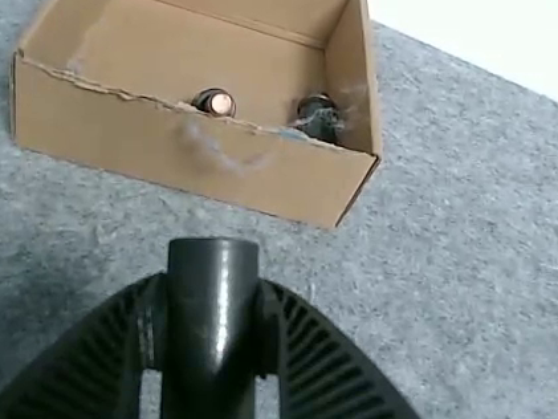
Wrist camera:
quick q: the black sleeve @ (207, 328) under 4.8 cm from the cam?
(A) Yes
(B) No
B
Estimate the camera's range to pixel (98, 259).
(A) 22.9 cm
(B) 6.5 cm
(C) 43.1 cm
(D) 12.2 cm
A
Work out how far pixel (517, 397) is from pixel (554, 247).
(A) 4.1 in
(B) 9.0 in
A
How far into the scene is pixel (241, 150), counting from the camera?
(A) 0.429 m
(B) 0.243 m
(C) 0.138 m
B
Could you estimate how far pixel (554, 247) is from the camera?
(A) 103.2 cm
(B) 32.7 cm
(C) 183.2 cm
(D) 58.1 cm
B
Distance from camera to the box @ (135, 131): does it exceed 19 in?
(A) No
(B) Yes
A
